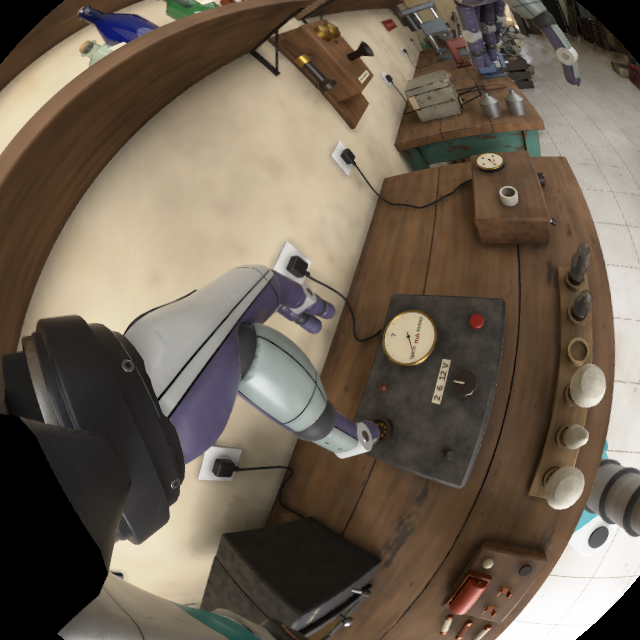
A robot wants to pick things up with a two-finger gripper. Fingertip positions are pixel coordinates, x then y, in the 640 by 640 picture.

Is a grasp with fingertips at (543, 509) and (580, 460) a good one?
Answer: Yes

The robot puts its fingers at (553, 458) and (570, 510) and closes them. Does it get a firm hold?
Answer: Yes

